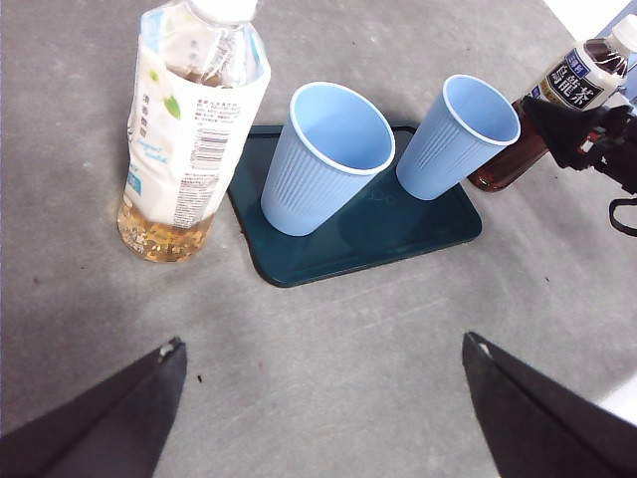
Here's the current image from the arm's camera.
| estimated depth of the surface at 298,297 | 36.7 centimeters |
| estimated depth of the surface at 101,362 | 28.6 centimeters |
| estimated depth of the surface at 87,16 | 42.6 centimeters |
